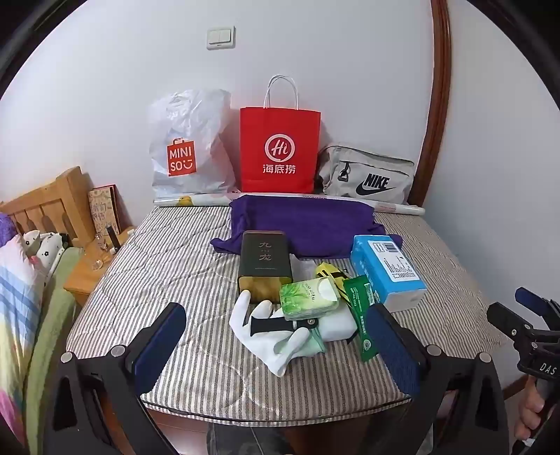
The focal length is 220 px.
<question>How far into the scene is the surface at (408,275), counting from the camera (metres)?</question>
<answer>approx. 0.313 metres</answer>
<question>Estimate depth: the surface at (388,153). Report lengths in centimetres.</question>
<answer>approx. 69.2 centimetres</answer>
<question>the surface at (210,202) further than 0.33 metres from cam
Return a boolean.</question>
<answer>true</answer>
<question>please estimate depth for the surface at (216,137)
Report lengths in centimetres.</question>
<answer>approx. 51.1 centimetres</answer>
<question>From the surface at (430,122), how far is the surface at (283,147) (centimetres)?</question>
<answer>approx. 61.7 centimetres</answer>
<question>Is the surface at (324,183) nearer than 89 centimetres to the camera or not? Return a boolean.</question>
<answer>true</answer>
